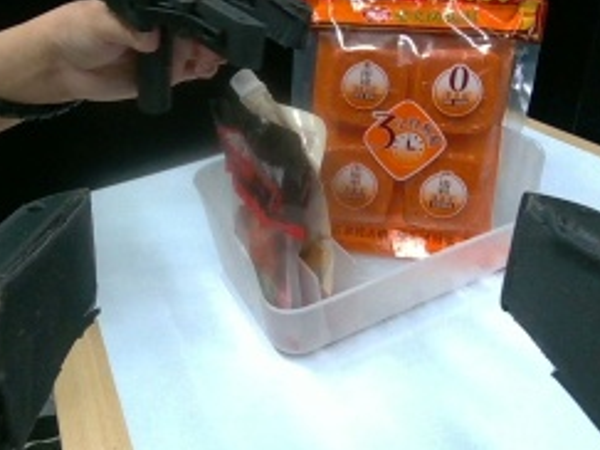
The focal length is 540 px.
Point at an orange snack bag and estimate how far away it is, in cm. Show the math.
Position in the image: (416, 63)
Opposite edges: (297, 84), (529, 84)
Apparent span = 529 − 297 = 232 px
Real span ≈ 17.5 cm
Depth = focal length × real span / apparent span = 540 × 17.5 / 232 = 40.7 cm
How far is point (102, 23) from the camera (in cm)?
35.3
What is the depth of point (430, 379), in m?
0.336
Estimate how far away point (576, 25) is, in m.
1.359
